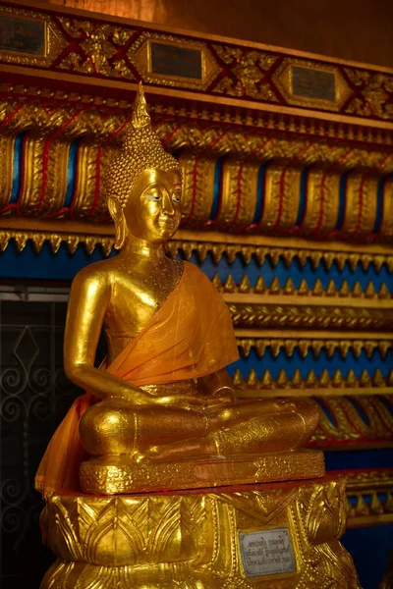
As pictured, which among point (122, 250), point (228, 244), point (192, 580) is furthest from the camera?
point (228, 244)

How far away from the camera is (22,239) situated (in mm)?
4328

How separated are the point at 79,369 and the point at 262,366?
1.36 metres

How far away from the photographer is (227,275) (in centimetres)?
483

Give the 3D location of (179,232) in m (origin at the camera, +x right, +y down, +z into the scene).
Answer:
(-0.07, -0.27, 4.68)

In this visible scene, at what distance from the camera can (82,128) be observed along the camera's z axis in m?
4.18

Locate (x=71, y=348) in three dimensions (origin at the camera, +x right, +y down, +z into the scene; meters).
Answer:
(-0.43, 0.18, 3.74)

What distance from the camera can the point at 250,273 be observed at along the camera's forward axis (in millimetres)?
4887

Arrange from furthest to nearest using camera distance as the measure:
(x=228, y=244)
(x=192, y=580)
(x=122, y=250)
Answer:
(x=228, y=244) > (x=122, y=250) > (x=192, y=580)

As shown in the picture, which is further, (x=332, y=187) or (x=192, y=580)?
(x=332, y=187)

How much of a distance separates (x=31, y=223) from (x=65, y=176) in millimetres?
240

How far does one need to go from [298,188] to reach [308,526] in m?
1.73

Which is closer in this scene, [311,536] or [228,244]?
[311,536]

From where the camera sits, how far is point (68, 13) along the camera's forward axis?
4137 millimetres

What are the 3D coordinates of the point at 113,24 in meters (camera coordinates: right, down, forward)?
(-0.32, -1.05, 4.24)

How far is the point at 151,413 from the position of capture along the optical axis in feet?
11.4

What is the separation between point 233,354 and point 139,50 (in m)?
1.25

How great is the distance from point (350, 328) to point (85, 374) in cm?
173

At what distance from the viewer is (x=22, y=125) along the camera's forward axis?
409 cm

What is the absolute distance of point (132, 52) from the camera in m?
4.25

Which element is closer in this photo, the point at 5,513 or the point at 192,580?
the point at 192,580

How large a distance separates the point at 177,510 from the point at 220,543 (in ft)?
0.60

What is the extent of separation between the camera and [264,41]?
16.2 feet
